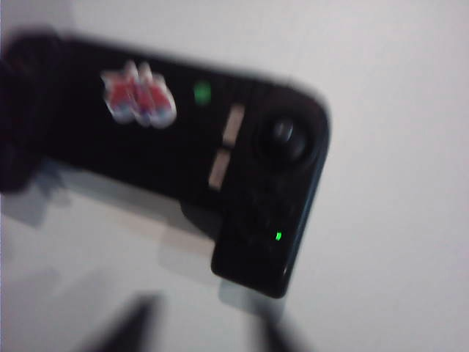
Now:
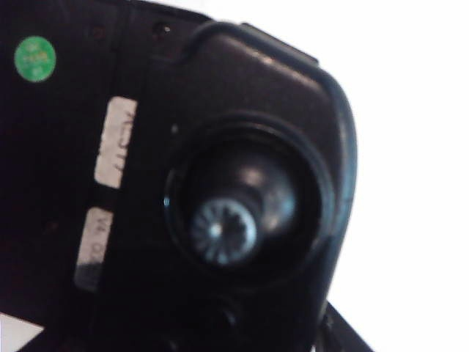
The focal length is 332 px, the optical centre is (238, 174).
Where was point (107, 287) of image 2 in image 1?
[230, 173]
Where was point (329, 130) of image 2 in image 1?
[320, 112]
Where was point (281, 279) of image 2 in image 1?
[300, 168]
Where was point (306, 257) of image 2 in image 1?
[310, 160]
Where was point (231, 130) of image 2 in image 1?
[283, 112]
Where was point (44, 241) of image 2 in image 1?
[198, 163]
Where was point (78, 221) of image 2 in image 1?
[214, 154]
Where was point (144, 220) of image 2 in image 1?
[247, 145]
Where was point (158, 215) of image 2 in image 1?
[253, 144]
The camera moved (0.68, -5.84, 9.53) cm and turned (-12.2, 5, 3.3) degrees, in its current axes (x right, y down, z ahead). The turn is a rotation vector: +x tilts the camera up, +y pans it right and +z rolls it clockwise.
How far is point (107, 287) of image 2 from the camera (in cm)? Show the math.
Same point in image 1: (230, 173)
Lens distortion: small
With the camera's turn undone = (230, 173) rotated by (12.2, -5, -3.3) degrees = (198, 102)
Disparity in y = 102 - 287 = -185 px
Pixels from centre = 102 - 174 = -72 px
Depth = (focal length * move down - pixels from centre * move ahead) / disparity = (332 * (-5.84) - (-72) * 9.53) / (-185) = (-1938.88 - (-686.16)) / (-185) = -1252.72 / (-185) = 6.8 cm
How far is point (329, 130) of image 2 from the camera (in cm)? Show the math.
Same point in image 1: (320, 112)
Lens distortion: small
With the camera's turn undone = (320, 112) rotated by (12.2, -5, -3.3) degrees = (288, 32)
Disparity in y = 32 - 130 = -98 px
Pixels from centre = 32 - 174 = -142 px
Depth = (focal length * move down - pixels from centre * move ahead) / disparity = (332 * (-5.84) - (-142) * 9.53) / (-98) = (-1938.88 - (-1353.26)) / (-98) = -585.62 / (-98) = 6.0 cm
